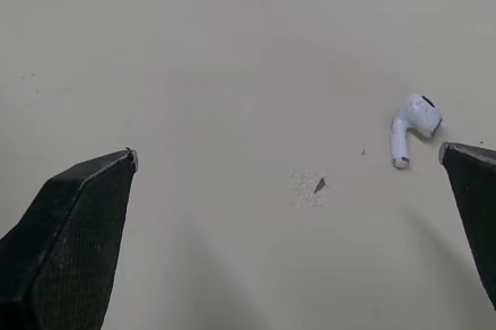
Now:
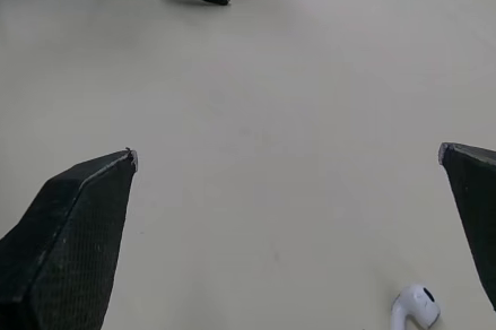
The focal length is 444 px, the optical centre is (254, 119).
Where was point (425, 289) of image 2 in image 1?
[424, 97]
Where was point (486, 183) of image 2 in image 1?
on the gripper
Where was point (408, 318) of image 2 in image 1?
[409, 130]
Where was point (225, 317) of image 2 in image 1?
[216, 160]
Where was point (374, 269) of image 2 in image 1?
[368, 93]
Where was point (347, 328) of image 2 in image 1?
[347, 150]
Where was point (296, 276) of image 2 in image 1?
[286, 112]
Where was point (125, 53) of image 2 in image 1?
out of view
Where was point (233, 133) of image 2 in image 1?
out of view
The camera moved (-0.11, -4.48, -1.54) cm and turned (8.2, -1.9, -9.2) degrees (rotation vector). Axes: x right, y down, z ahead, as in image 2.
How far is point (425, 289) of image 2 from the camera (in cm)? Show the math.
Same point in image 1: (424, 97)
Lens distortion: small
Corrected for the turn = (424, 97) rotated by (-8.2, 1.9, 9.2) degrees = (439, 190)
Disparity in y = 190 − 289 = -99 px
Pixels from centre = 190 − 119 = 71 px
Depth = (focal length × move down − pixels from centre × move ahead) / disparity = (444 × (-4.48) − 71 × (-1.54)) / (-99) = (-1989.12 − (-109.34)) / (-99) = -1879.78 / (-99) = 19.0 cm
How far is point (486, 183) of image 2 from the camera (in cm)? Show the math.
Same point in image 1: it moves with the camera, so can't triangulate
Depth by eye ≈ 8.5 cm
